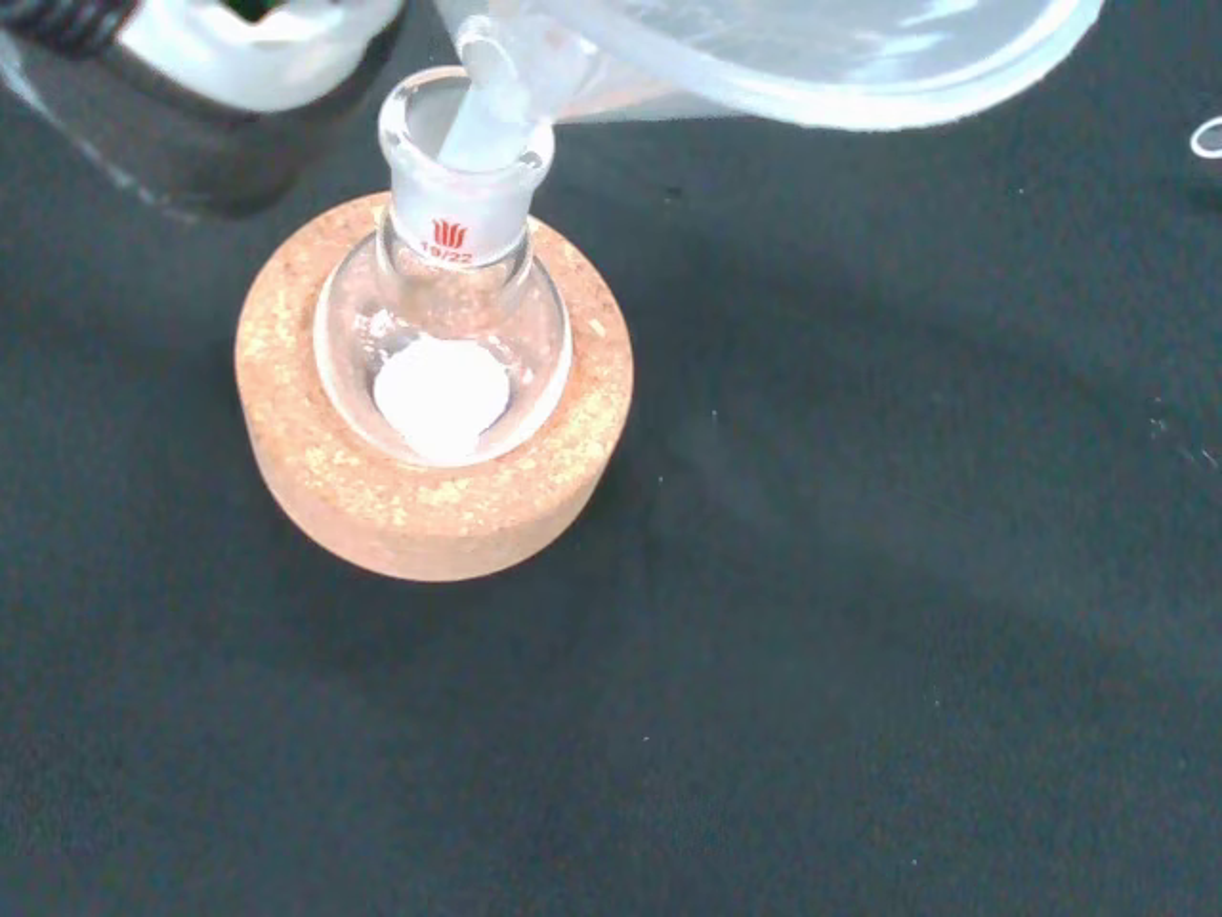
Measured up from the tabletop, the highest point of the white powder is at 4.3cm.
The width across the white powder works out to 2.3cm.
